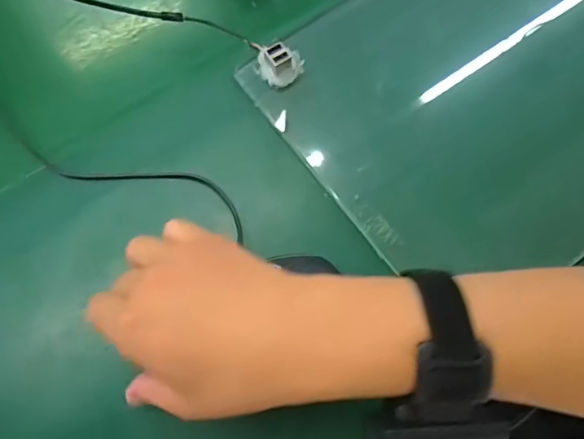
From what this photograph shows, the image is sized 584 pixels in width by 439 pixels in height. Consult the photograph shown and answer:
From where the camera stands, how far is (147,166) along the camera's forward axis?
14.26 inches

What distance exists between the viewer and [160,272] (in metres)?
0.251

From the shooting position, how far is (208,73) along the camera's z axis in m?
0.383

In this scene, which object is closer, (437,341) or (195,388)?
(437,341)

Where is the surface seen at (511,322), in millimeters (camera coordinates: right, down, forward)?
(119, 56, 255)

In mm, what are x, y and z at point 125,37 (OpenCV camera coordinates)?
(-145, -157, 407)

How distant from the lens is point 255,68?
0.377 metres

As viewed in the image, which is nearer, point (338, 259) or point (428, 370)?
point (428, 370)

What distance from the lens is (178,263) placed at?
0.253 metres

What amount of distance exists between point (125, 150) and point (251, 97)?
0.106 m

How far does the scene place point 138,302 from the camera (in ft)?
0.788

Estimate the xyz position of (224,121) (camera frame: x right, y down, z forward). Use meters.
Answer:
(-0.054, -0.078, 0.376)

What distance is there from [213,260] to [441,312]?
12.0cm

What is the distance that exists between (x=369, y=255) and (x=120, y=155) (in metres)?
0.202

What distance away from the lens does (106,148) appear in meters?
0.357

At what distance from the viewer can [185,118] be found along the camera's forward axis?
37.4 cm

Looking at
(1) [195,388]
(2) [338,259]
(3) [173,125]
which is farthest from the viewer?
(3) [173,125]

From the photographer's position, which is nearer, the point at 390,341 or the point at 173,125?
the point at 390,341

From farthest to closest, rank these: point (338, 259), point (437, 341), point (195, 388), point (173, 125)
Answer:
point (173, 125) → point (338, 259) → point (195, 388) → point (437, 341)

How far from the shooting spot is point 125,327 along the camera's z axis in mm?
237

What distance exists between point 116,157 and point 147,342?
0.175m

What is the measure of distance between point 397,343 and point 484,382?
0.140 feet

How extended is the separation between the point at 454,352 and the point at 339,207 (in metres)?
0.156
